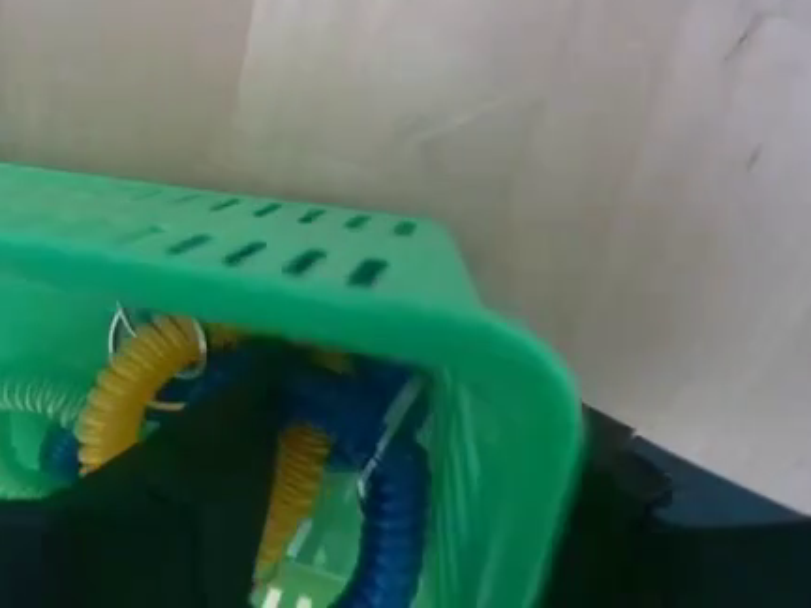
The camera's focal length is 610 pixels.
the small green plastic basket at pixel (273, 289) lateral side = left
